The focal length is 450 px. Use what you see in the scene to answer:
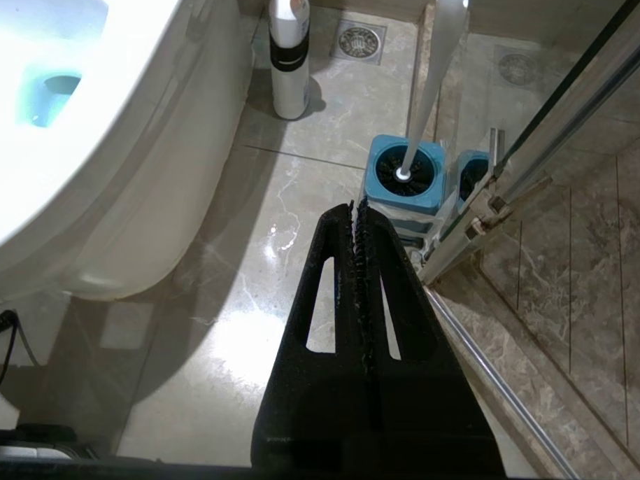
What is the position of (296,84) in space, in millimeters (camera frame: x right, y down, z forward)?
(-40, -255, 741)

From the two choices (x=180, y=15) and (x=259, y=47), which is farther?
(x=259, y=47)

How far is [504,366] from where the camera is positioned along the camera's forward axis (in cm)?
64.1

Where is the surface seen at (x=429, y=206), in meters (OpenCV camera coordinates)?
(0.138, -0.043, 0.581)

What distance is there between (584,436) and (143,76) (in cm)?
69.9

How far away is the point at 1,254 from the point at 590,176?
34.16 inches

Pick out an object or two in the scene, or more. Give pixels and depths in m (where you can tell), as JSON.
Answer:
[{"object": "holder", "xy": [403, 174], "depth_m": 0.604}, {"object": "white cleaner bottle", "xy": [287, 55], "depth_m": 0.677}, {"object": "bowl", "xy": [159, 150]}]

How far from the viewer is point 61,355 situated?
25.74 inches

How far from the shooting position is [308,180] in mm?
784

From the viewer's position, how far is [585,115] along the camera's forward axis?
0.290 metres

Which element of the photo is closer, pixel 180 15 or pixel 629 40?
pixel 629 40

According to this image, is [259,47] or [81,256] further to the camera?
[259,47]

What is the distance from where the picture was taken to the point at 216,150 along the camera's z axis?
0.737 metres

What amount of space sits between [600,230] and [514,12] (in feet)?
1.396

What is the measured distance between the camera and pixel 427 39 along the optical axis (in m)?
0.863

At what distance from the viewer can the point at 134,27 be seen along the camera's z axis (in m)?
0.372

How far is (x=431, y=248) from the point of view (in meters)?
0.636

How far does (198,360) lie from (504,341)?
17.64 inches
